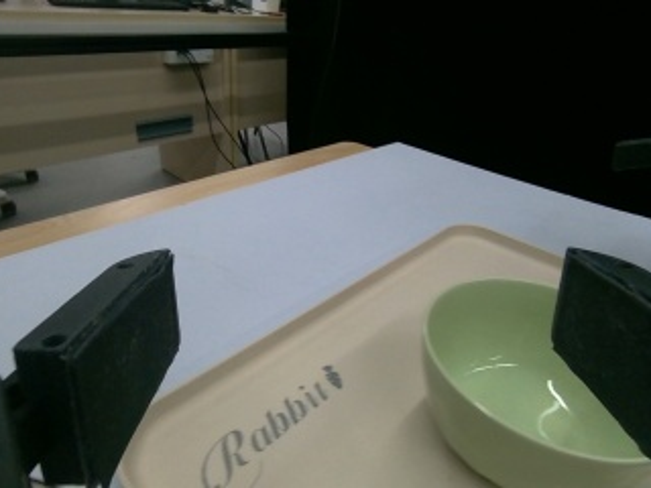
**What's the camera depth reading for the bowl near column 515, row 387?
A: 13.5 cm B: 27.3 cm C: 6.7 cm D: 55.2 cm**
B

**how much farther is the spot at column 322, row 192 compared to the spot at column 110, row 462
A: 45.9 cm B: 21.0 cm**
A

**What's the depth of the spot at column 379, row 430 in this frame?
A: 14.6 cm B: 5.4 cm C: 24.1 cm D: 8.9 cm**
C

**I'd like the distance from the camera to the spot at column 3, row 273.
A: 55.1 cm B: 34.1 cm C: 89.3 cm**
B

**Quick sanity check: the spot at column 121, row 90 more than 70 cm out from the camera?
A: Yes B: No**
A

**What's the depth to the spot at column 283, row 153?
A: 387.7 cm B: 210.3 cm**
B

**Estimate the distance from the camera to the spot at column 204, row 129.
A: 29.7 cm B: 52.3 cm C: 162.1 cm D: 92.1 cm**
C

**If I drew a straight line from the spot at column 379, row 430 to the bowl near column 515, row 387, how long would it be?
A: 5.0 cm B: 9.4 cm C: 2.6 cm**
B

